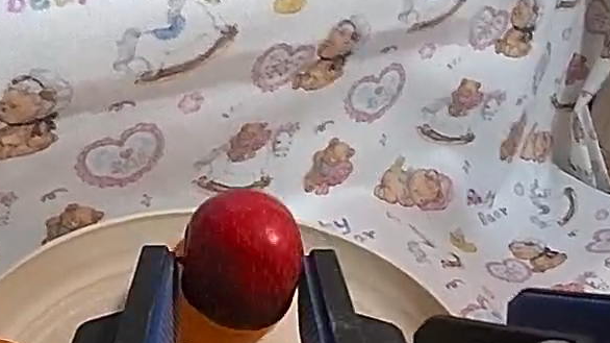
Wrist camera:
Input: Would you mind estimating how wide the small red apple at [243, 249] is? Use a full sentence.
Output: A grasp on the small red apple at [243, 249] requires a jaw opening of about 0.9 inches.
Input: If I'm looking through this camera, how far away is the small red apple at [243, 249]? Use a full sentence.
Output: The picture puts the small red apple at [243, 249] at a depth of 4.3 inches.
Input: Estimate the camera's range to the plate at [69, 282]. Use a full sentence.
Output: Along the camera's viewing axis, the plate at [69, 282] is 9.7 inches out.
